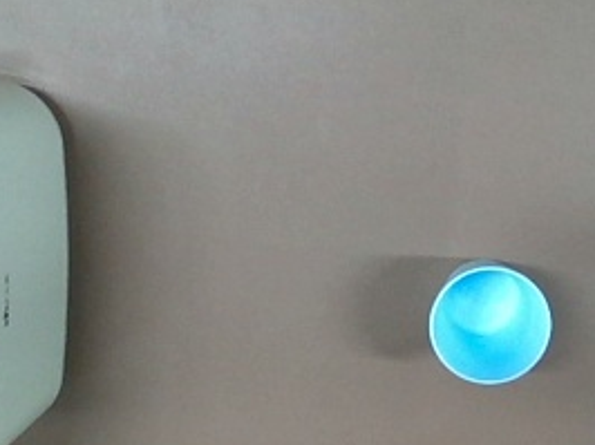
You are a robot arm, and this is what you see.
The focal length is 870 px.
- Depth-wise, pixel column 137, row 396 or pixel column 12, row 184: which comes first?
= pixel column 12, row 184
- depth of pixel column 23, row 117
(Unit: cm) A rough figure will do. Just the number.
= 58
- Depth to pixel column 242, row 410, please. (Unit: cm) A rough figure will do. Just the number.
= 66
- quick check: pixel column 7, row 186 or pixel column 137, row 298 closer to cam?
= pixel column 7, row 186
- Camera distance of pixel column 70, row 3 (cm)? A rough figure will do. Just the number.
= 63
